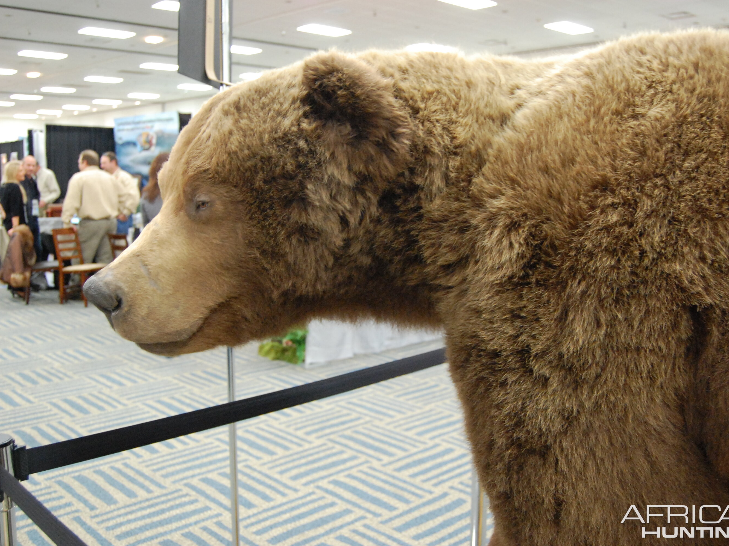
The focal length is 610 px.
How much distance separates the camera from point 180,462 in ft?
11.2

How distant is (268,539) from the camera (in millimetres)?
2641

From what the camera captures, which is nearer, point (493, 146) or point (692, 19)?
point (493, 146)

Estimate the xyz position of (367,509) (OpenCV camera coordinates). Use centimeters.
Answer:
(1, 112, 290)

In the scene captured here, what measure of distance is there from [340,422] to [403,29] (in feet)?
30.1

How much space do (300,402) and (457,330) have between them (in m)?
0.73

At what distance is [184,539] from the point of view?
8.73 feet

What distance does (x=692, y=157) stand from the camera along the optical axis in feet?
2.86

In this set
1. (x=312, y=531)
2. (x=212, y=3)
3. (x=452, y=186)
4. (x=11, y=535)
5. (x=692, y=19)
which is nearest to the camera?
(x=452, y=186)

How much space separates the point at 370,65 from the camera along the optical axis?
106 centimetres

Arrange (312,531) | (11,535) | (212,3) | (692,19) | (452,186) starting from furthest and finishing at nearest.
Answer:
(692,19) → (312,531) → (212,3) → (11,535) → (452,186)

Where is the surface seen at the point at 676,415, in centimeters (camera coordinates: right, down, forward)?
(45, 21, 87)

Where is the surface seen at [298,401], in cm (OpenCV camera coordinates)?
(-17, 34, 162)

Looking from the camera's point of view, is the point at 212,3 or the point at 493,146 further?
the point at 212,3

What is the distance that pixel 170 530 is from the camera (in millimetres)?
2728

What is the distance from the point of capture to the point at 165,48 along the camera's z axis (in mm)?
13299

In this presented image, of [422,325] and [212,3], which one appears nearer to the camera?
[422,325]

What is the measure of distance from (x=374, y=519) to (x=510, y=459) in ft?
6.78

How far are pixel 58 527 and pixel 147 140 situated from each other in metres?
14.7

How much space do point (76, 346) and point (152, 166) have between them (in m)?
2.42

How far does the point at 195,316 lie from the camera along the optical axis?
1.11 meters

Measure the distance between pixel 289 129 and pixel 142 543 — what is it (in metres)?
2.24

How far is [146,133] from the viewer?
47.9 feet
